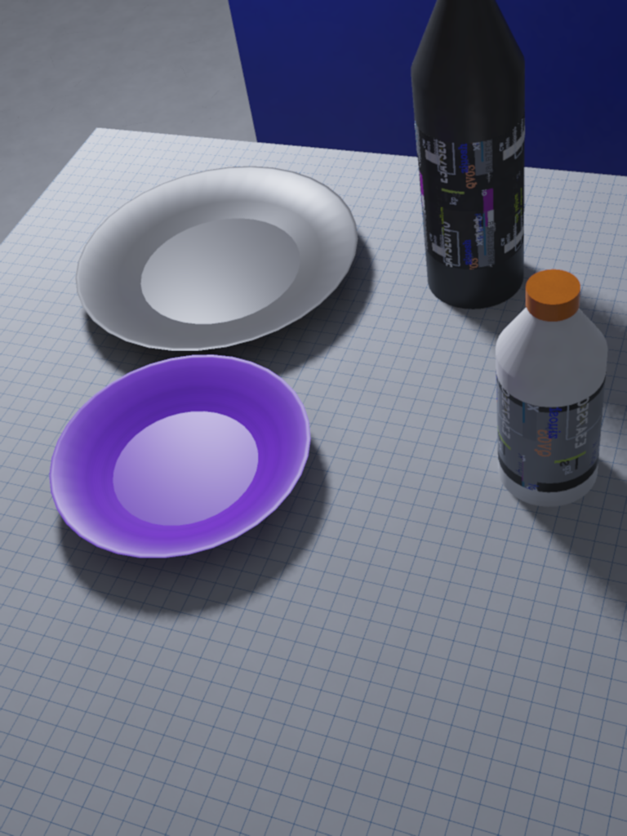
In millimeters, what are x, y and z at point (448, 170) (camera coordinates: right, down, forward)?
(94, -171, 750)

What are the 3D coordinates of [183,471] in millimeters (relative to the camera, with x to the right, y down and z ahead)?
(-92, 38, 762)

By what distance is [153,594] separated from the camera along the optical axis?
2.295ft

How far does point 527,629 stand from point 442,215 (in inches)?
12.09

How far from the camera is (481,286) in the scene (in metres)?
0.822

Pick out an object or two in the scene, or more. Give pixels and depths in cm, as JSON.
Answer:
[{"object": "bottle", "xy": [550, 394], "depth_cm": 62.6}]

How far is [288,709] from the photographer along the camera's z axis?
0.631m

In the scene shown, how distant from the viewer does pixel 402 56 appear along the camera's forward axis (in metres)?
1.312

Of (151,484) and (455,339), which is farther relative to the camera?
(455,339)

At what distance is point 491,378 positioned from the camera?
78.7cm

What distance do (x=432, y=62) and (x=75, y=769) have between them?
491 mm

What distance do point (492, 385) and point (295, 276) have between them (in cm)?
20.2

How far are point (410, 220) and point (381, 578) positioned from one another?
0.363 meters

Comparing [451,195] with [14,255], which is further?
[14,255]

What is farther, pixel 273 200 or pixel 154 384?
pixel 273 200

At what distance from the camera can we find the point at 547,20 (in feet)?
3.985

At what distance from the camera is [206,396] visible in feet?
2.633

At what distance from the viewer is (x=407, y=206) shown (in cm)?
93.8
